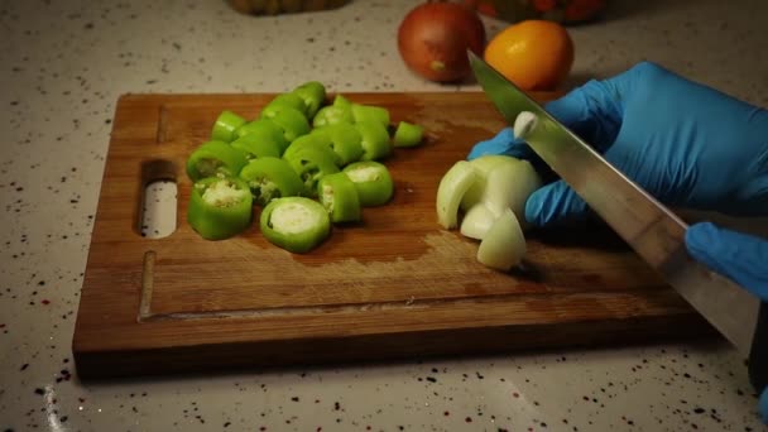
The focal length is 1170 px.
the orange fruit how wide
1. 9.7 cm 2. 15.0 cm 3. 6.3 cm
3
